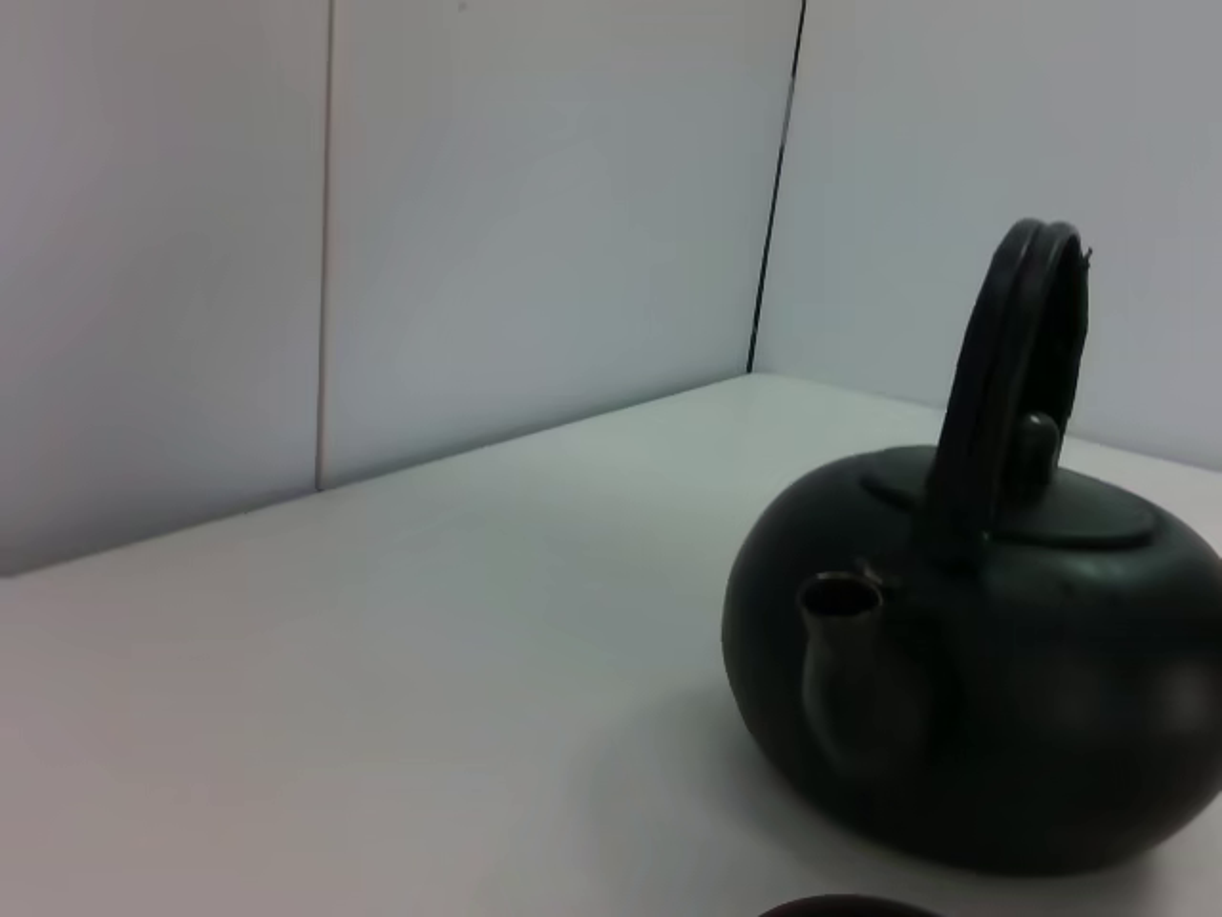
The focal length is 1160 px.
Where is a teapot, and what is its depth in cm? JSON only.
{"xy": [993, 709], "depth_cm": 25.6}
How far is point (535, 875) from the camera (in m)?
0.276
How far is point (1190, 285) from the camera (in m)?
0.689
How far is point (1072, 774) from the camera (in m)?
0.259
